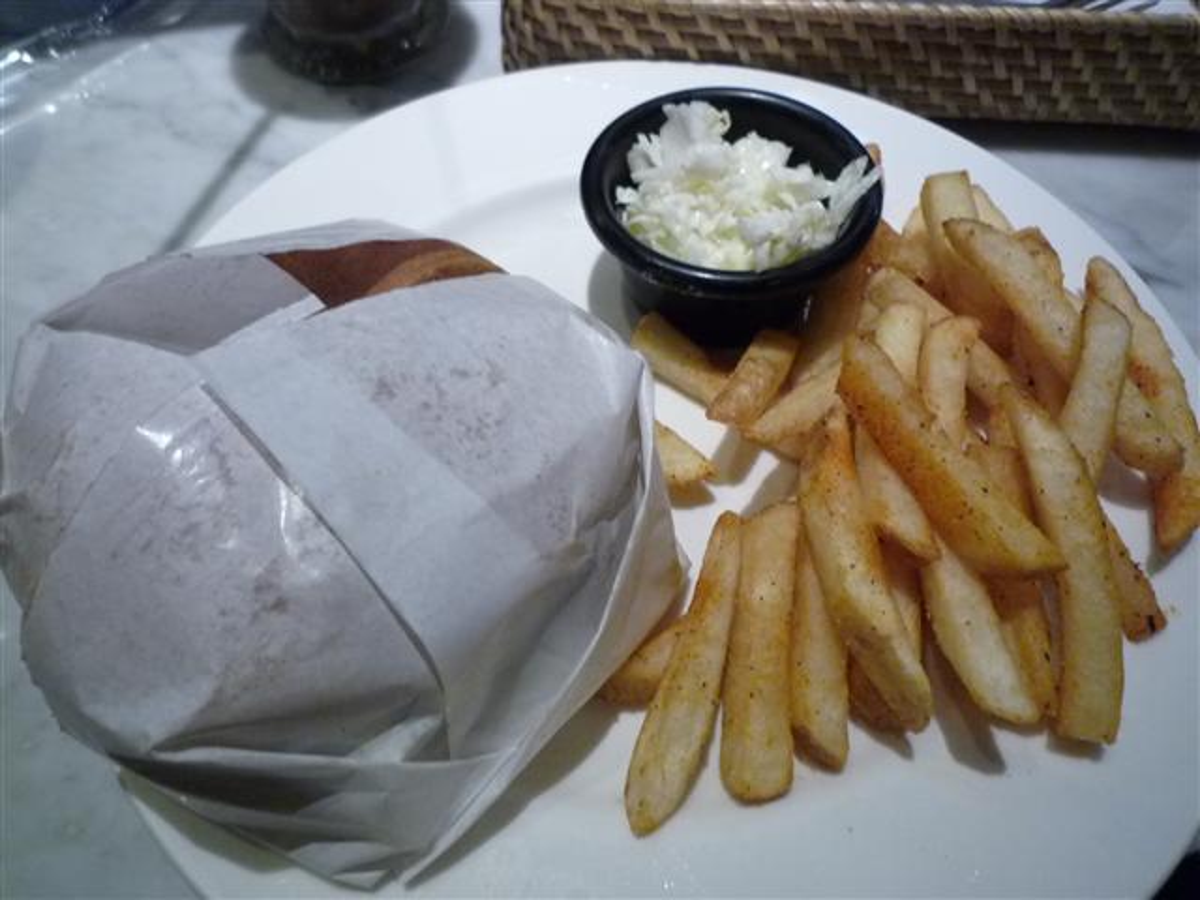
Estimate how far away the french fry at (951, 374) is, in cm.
20.6
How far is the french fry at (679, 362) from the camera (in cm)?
23.5
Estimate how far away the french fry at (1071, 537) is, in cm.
19.0
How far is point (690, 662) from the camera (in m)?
0.18
